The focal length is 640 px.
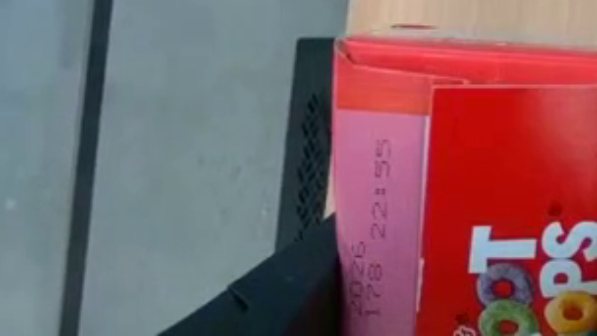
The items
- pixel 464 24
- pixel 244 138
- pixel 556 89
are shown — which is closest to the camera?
pixel 556 89

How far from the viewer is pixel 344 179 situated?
81 millimetres

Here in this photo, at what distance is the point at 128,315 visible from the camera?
1693 millimetres

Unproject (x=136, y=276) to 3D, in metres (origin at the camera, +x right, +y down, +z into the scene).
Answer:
(-0.391, 0.264, 1.682)

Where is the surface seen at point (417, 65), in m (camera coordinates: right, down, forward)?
(0.014, -0.012, 0.075)

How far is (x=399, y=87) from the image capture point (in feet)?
0.243

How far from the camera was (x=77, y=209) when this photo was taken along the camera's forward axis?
1809mm

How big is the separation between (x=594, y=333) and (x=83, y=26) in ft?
6.265

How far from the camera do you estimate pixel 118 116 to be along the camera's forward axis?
174.5 centimetres

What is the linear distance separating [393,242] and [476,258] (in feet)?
0.034

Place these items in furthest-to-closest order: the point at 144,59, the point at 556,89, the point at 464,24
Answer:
1. the point at 144,59
2. the point at 464,24
3. the point at 556,89

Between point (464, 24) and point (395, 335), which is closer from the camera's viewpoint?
point (395, 335)

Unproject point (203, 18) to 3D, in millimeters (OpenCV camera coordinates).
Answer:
(-228, -369, 1607)

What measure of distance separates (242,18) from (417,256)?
4.963 feet

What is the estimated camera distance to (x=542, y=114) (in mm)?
71

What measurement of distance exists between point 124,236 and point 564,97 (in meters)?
1.712

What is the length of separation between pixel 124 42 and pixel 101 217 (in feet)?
1.506

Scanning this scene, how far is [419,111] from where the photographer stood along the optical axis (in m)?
0.073

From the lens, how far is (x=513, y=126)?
2.82 inches

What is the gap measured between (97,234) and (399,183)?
177.7 cm

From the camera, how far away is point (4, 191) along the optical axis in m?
1.974

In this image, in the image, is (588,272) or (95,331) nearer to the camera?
(588,272)
